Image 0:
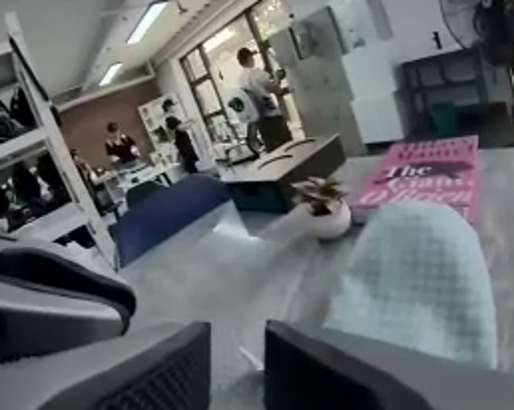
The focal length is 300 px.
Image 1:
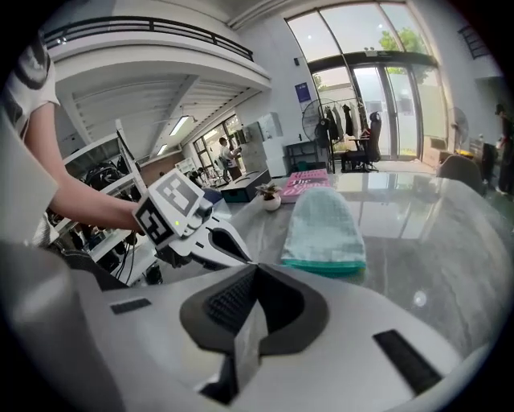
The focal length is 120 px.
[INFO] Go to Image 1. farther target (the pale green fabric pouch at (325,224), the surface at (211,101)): surface at (211,101)
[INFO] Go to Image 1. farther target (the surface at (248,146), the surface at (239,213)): surface at (248,146)
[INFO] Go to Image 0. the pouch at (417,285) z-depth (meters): 0.23
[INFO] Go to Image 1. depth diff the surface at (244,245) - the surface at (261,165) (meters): -3.06
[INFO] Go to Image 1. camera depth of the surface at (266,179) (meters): 0.62
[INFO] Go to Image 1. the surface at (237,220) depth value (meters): 0.40
